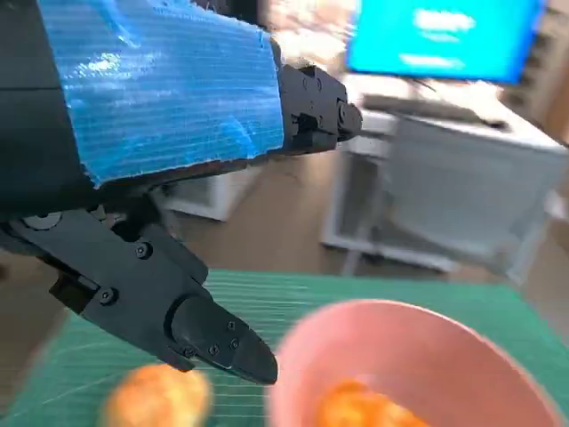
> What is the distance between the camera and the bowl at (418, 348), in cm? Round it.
The bowl at (418, 348) sits about 32 cm away.
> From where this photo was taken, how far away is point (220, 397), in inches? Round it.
The camera is 13 in from point (220, 397).
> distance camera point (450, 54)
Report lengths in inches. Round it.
40 in from the camera.
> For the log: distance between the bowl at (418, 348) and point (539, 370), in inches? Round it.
Roughly 7 in.
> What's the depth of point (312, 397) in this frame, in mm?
About 281 mm.
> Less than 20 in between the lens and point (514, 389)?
Yes.
